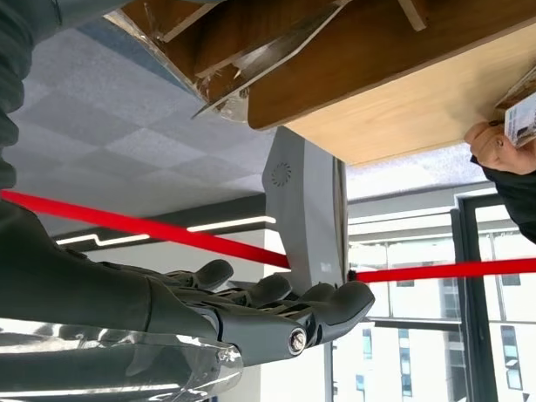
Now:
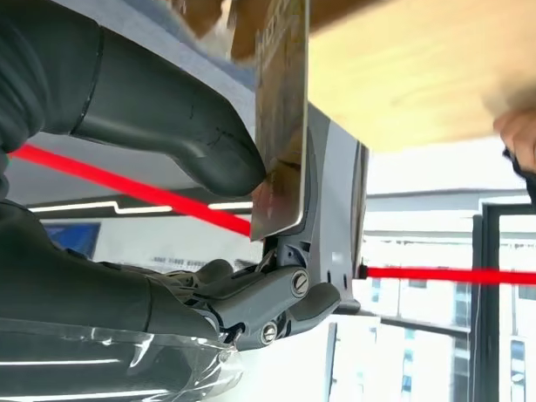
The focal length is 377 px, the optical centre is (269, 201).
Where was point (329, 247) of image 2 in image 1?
[317, 257]
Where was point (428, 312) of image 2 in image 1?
[418, 309]
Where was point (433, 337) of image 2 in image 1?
[426, 333]
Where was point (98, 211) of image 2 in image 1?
[80, 245]
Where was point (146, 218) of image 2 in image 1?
[126, 247]
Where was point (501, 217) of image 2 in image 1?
[476, 210]
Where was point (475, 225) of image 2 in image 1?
[453, 219]
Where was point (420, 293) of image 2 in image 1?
[409, 291]
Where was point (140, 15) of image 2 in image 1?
[109, 48]
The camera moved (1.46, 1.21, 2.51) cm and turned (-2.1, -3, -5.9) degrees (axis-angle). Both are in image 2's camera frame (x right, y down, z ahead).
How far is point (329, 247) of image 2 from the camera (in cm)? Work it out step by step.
In image 1: (317, 257)
Lens distortion: small
With the camera's turn undone = (317, 257) rotated by (2.1, 3, 5.9) degrees = (332, 249)
Disparity in x = 332 - 329 = 3 px, too small to triangulate
Depth: about 127.3 cm
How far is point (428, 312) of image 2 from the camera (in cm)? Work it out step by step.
In image 1: (418, 309)
Lens distortion: small
With the camera's turn undone = (418, 309) rotated by (2.1, 3, 5.9) degrees = (428, 312)
Disparity in x = 428 - 428 = 0 px, too small to triangulate
Depth: about 367.5 cm
